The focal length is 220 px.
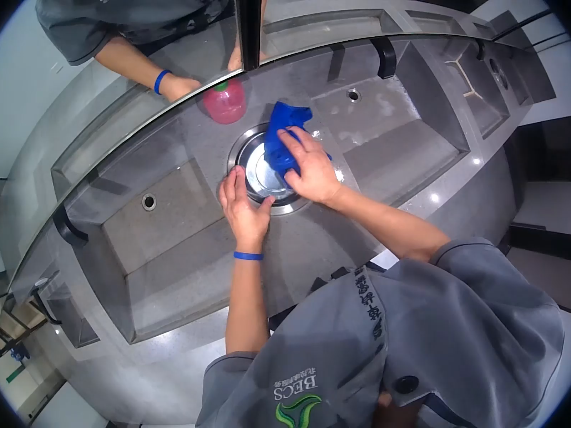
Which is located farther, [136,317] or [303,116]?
[136,317]

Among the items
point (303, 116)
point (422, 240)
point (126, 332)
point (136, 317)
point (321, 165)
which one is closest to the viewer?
point (422, 240)

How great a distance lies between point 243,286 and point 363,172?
18.63 inches

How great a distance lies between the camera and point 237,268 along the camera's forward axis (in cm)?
39.5

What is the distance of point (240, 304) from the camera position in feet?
1.188

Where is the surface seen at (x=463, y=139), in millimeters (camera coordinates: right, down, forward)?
(629, -260, 552)

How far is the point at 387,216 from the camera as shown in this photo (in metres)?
0.344

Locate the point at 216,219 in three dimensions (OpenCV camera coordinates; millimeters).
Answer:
(-213, 18, 658)

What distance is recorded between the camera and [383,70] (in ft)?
1.236

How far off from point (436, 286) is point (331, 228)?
1.035 ft

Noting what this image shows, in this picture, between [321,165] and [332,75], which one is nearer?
[321,165]

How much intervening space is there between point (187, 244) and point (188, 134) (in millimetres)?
338

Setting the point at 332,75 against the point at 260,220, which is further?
the point at 332,75

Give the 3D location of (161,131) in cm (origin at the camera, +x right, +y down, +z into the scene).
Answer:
(-29.3, -19.4, 43.0)

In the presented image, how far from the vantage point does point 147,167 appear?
1.669ft

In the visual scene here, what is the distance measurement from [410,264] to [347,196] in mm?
170

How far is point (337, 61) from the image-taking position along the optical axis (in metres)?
0.512

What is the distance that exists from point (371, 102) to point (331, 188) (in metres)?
0.507

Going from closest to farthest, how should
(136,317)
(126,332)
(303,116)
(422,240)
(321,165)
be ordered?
(422,240) → (321,165) → (303,116) → (126,332) → (136,317)

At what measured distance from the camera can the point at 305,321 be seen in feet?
0.876

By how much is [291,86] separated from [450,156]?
23.39 inches

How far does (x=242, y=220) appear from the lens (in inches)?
15.89

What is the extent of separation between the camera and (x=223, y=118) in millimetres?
427
